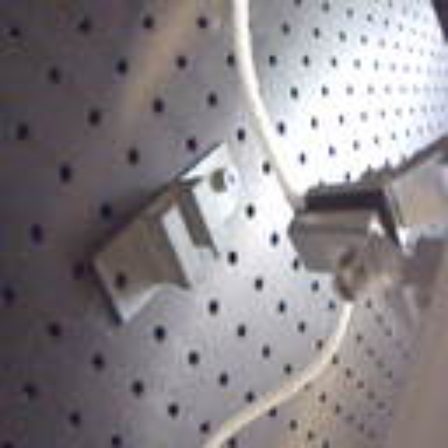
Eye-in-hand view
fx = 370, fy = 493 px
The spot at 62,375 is 0.0 cm above the table.
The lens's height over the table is 16.9 cm.
